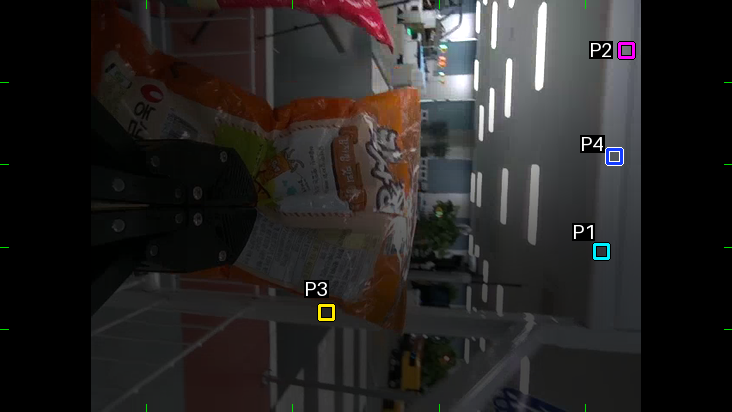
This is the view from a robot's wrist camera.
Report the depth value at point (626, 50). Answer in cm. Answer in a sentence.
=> The camera is 20.5 centimetres from point (626, 50).
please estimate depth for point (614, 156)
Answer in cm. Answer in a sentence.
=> Point (614, 156) sits about 21.0 centimetres away.
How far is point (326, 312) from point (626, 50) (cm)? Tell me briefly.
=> 26.1 centimetres
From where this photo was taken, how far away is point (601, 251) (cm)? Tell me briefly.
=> Approximately 21.5 centimetres.
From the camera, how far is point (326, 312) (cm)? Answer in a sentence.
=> It's about 25.0 centimetres away.
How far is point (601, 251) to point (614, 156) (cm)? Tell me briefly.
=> About 6.1 centimetres, straight-line.
